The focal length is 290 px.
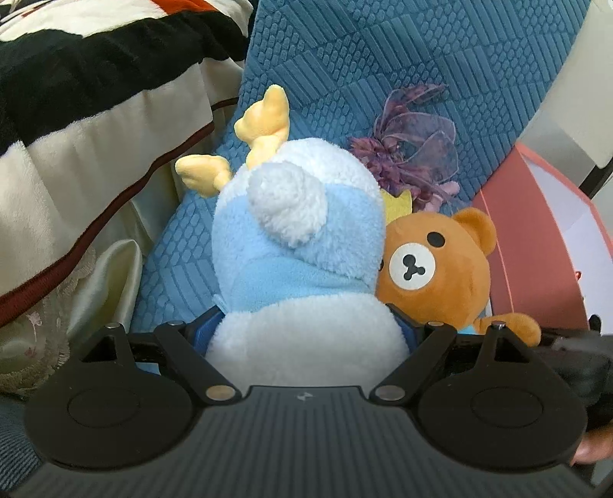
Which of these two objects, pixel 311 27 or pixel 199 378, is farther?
pixel 311 27

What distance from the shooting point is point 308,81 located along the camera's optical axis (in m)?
0.294

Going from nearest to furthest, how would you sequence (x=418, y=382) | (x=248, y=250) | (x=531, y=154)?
(x=418, y=382)
(x=248, y=250)
(x=531, y=154)

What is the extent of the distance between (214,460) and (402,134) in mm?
346

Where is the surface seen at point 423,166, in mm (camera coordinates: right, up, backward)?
(139, 92, -320)

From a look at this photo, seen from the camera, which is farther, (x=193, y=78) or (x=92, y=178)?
(x=193, y=78)

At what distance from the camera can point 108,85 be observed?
13.9 centimetres

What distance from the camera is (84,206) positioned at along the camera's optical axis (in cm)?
14.3

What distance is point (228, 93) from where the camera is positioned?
323mm

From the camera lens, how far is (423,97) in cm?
28.0

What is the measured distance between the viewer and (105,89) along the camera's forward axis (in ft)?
0.452

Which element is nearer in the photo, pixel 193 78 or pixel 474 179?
pixel 193 78

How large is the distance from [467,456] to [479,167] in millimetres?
377

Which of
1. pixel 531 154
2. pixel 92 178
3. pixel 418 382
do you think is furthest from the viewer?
pixel 531 154

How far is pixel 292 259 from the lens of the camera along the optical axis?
0.108 metres

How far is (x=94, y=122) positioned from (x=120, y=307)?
0.150 metres

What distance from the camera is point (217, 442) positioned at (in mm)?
44

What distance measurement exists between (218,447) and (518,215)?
37.1 cm

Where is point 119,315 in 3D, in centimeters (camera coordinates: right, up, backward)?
(-15.7, -6.0, -19.6)

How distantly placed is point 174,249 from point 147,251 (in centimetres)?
3.3

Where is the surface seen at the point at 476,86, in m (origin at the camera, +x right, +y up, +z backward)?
(0.191, 0.177, -0.248)

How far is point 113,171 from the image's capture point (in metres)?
0.171

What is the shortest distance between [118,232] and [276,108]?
187 mm
